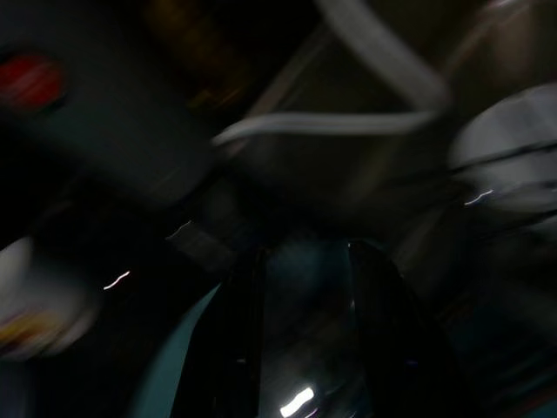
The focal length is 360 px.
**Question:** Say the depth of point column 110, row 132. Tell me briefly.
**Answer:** Estimated at 281mm.

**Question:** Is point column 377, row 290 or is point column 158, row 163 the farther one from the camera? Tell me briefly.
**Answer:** Point column 158, row 163.

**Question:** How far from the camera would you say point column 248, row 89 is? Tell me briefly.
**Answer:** Roughly 402mm.

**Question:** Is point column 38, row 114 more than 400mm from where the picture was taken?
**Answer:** No

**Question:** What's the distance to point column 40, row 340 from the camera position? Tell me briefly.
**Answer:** 304mm.

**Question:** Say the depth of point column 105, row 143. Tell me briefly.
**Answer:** 283mm or so.

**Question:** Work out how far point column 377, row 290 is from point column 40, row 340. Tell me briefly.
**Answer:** Close to 333mm.

